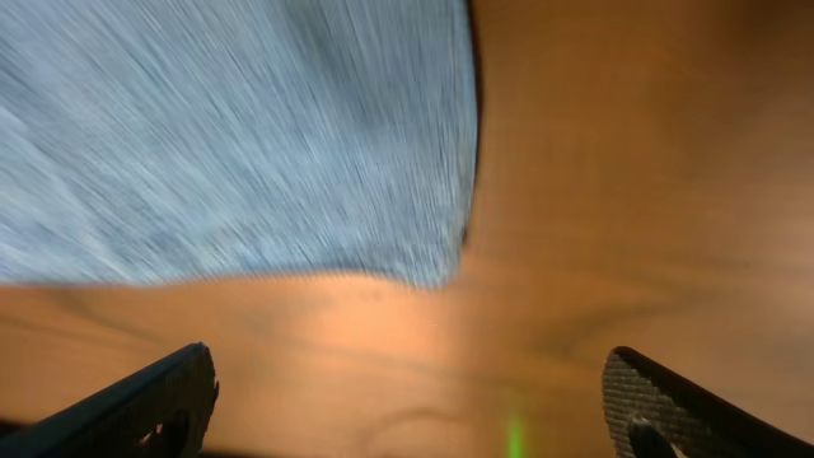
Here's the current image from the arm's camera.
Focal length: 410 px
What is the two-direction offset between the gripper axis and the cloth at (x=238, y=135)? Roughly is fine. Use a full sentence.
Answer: The sideways and vertical offset from the gripper's axis to the cloth at (x=238, y=135) is 0.05 m to the left and 0.04 m up.
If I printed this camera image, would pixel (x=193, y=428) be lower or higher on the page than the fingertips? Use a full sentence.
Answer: Pixel (x=193, y=428) is lower in the camera image.
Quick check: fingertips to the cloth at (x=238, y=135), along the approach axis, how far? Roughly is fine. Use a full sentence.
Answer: The approach-axis offset between the TCP and the cloth at (x=238, y=135) is 0.06 m.
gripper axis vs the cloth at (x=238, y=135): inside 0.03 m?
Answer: No.
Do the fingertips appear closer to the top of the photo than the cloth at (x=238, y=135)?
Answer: No.
